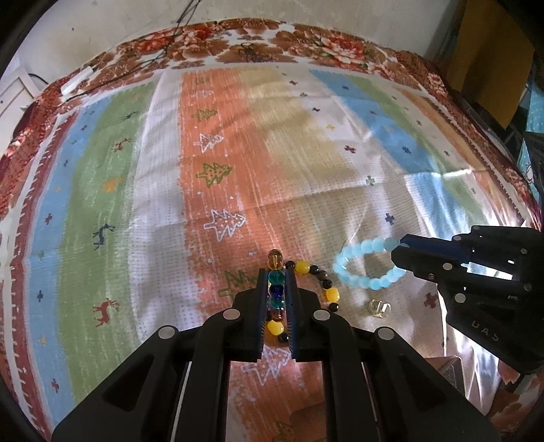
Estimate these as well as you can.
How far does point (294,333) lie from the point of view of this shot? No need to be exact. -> 3 inches
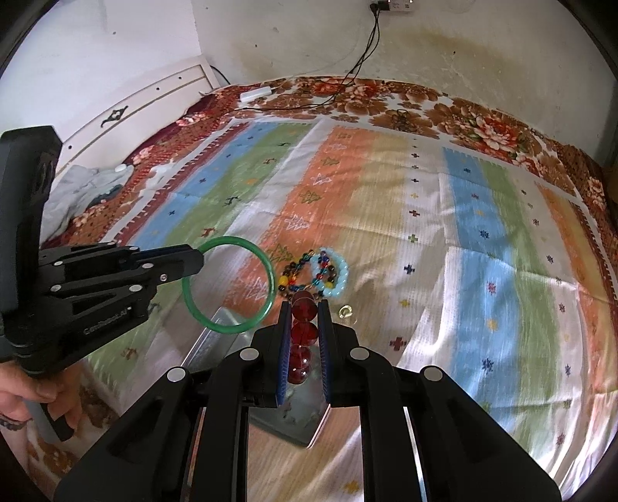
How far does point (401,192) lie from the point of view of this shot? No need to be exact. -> 17 inches
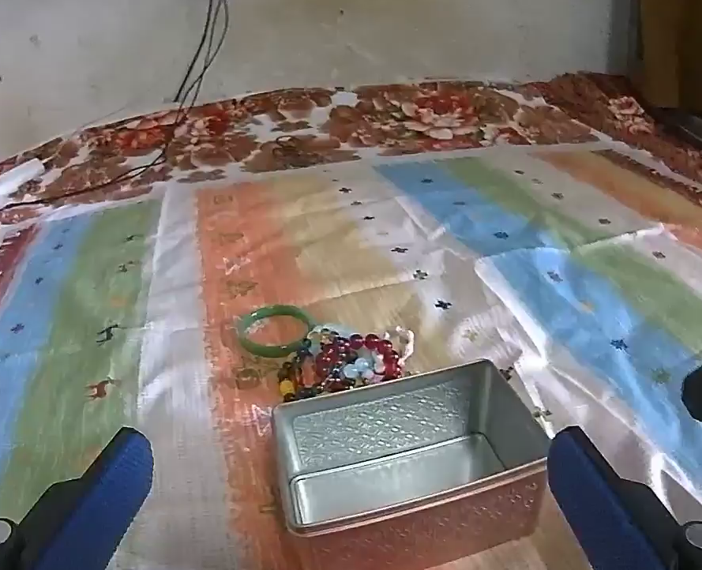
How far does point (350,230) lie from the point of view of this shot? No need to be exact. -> 25 inches
